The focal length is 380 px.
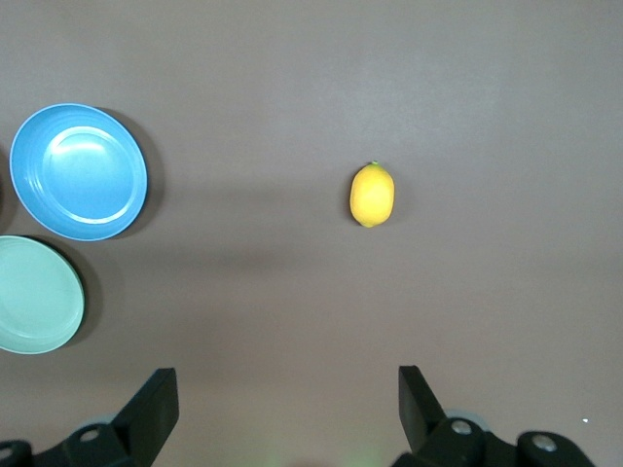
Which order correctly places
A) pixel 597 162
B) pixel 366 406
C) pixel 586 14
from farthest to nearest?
pixel 366 406
pixel 597 162
pixel 586 14

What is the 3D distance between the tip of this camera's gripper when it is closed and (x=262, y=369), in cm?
50.4

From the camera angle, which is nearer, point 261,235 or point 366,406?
point 261,235

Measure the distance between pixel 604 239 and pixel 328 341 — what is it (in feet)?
1.499

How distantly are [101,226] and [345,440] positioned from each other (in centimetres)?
54.2

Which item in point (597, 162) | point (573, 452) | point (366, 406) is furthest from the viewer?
point (366, 406)

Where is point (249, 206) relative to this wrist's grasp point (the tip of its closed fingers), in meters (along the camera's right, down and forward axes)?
(-0.087, -0.103, 0.410)

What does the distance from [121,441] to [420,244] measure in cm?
52.3

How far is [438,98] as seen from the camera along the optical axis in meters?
0.534

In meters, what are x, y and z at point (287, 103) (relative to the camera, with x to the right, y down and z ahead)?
(-0.038, -0.189, 0.540)

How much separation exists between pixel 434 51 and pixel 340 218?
0.884ft

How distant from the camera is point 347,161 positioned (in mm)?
556

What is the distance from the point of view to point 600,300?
594 mm

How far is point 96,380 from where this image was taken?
0.646 meters

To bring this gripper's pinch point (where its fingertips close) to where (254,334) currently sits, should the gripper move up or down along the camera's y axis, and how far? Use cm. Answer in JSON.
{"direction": "down", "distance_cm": 10.3}

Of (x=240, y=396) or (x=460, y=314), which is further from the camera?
(x=240, y=396)

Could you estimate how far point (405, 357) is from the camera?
2.042 feet

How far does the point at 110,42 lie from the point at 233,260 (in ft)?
1.173

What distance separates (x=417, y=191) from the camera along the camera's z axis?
0.563 meters

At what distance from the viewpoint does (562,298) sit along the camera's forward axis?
594 mm

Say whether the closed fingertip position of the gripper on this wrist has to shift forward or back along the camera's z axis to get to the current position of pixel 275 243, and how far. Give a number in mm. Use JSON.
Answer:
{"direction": "forward", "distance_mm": 422}

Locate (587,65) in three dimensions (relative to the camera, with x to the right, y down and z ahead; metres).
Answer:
(0.381, -0.236, 0.519)

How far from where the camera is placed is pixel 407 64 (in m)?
0.525

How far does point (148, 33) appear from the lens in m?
0.524

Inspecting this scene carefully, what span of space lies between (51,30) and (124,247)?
32.3 centimetres

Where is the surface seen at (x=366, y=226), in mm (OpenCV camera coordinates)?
(75, -13, 542)
